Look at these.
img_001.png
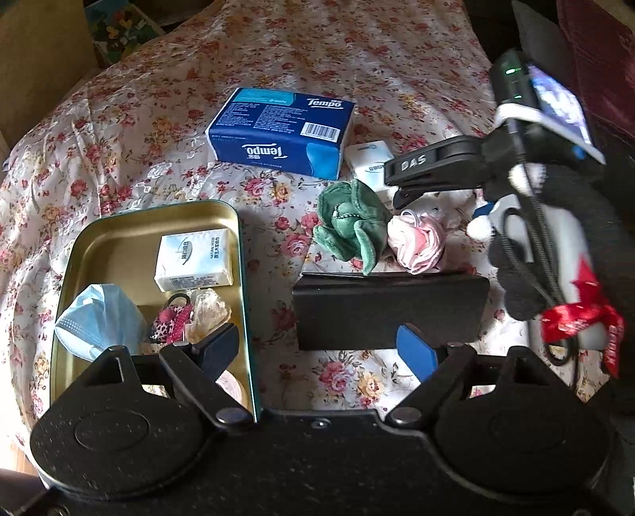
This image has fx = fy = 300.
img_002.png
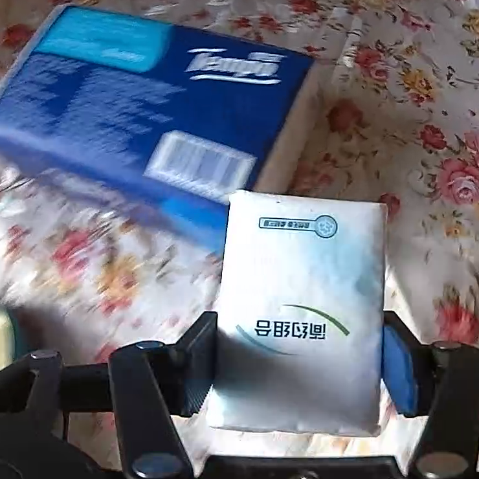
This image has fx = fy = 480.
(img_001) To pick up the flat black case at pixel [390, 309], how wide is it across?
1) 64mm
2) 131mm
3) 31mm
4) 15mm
1) 64mm

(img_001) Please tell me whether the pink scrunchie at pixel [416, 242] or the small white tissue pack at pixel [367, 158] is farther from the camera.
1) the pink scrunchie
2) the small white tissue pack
2) the small white tissue pack

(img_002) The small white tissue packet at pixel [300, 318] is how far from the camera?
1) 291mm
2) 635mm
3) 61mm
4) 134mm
4) 134mm

